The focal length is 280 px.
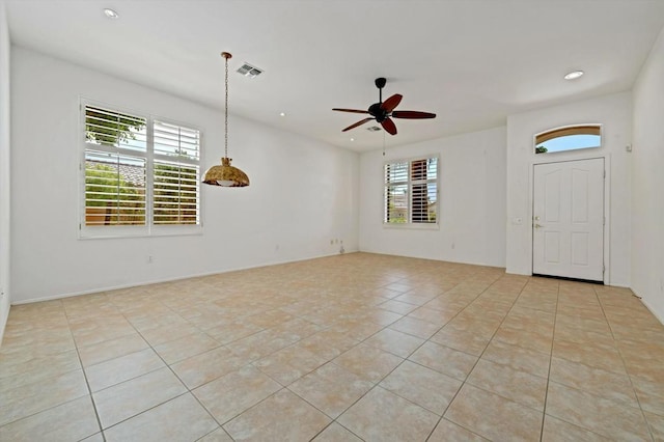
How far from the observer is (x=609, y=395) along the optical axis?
68.0 inches

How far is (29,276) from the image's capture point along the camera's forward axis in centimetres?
346

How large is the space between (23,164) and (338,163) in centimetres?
620

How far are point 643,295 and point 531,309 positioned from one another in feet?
5.90

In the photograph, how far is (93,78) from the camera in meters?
3.90

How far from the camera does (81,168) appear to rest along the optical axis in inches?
150

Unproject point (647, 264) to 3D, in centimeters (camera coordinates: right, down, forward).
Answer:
(406, 55, 356)

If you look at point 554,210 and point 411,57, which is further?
point 554,210

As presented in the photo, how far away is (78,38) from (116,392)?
152 inches

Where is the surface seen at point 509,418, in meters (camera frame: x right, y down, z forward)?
(0.98, 1.09, 1.53)

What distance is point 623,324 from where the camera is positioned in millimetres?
2881

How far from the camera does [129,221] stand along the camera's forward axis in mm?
4207

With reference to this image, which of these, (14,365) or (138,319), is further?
(138,319)

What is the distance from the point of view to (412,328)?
2.74 metres

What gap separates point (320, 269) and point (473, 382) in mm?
4102

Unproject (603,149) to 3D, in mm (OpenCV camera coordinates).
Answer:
(4497, -1178, 4582)

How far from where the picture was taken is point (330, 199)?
7797 millimetres

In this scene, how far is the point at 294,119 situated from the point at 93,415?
535 centimetres

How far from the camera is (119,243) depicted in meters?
4.13

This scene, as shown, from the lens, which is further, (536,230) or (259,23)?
(536,230)

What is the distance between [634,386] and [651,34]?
3.67 m

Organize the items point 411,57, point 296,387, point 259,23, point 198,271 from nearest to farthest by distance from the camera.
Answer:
point 296,387, point 259,23, point 411,57, point 198,271

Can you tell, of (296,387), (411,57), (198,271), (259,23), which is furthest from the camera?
(198,271)
